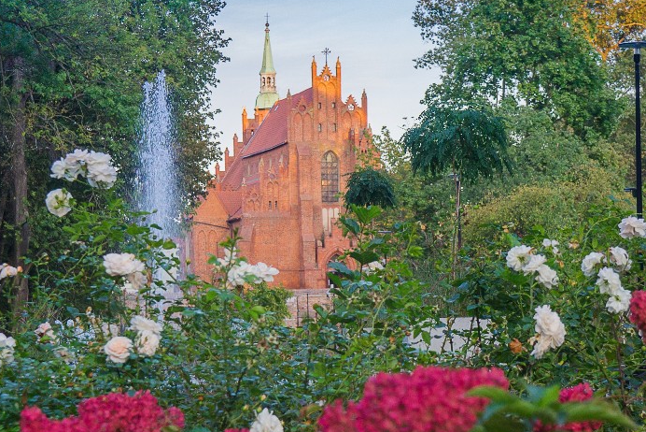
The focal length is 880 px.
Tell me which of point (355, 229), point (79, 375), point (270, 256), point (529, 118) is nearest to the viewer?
point (79, 375)

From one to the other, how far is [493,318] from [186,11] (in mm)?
22780

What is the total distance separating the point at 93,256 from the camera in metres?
3.76

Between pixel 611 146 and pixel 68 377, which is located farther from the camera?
pixel 611 146

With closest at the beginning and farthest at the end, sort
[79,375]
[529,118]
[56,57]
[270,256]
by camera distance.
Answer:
[79,375], [56,57], [529,118], [270,256]

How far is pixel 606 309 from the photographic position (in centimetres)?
344

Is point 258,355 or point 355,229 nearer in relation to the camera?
point 258,355

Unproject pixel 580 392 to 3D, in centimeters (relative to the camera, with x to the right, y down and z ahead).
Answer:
(44, 30, 151)

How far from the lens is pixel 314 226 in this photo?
4869 cm

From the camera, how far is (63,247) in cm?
2041

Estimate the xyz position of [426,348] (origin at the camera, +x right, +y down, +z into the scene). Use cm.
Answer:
(50, 64, 425)

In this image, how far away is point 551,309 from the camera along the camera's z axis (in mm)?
3461

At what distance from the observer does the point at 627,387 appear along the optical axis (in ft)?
11.7

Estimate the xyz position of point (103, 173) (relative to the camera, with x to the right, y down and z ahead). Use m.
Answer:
(-0.88, -0.17, 3.49)

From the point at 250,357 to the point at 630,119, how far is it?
2935 centimetres

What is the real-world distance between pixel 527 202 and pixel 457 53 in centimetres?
651

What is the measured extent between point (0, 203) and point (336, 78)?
32.4 meters

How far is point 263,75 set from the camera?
75823 millimetres

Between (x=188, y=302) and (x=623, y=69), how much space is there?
26.8 m

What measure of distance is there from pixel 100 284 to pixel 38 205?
768 inches

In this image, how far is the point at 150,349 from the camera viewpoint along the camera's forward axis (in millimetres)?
2893

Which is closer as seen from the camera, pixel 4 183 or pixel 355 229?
pixel 355 229

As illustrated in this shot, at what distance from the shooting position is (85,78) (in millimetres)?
19970
